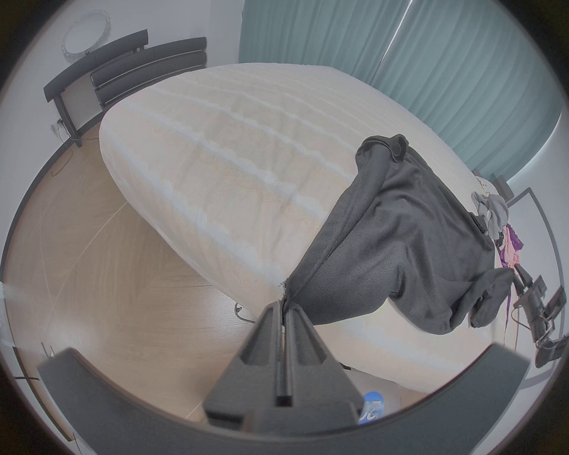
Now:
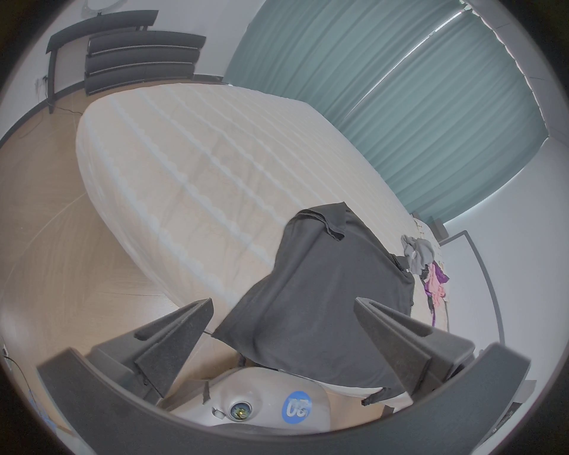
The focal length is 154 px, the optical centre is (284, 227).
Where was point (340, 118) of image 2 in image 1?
[370, 76]
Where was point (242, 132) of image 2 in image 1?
[265, 90]
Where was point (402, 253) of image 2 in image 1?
[477, 213]
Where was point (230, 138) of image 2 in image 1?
[252, 96]
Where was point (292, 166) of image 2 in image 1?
[332, 114]
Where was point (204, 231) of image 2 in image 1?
[228, 186]
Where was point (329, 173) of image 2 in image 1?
[377, 120]
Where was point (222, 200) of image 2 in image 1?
[249, 149]
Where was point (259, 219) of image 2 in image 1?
[303, 165]
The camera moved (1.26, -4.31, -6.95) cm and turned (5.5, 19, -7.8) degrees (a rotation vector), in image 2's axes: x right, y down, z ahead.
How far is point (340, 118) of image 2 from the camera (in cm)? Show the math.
Same point in image 1: (370, 76)
Lens distortion: too large to triangulate
Depth ~ 131.6 cm
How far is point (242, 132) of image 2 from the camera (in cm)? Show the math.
Same point in image 1: (265, 90)
Lens distortion: too large to triangulate
Depth ~ 34.2 cm
